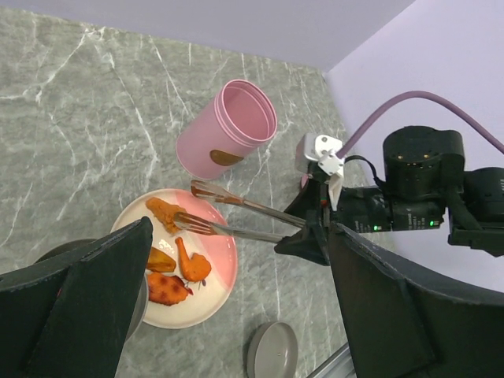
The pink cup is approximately 97 millimeters in width.
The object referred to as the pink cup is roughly 182 millimeters long.
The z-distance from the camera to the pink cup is 495 millimeters.
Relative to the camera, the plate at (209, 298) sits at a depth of 478 millimeters.
